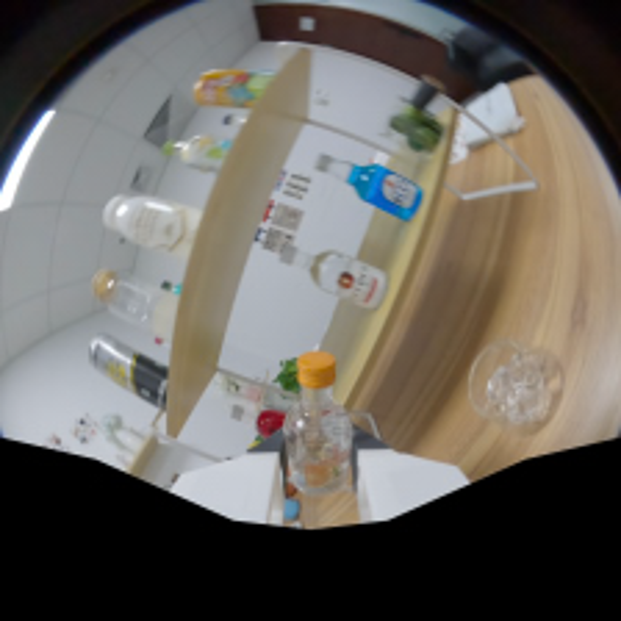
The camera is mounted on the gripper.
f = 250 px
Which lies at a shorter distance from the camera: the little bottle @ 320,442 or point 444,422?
little bottle @ 320,442
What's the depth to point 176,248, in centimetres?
18.8
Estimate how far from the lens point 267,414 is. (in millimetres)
254
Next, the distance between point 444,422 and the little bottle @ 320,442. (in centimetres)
24.8
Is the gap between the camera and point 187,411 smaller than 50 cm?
Yes
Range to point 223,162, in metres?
0.158
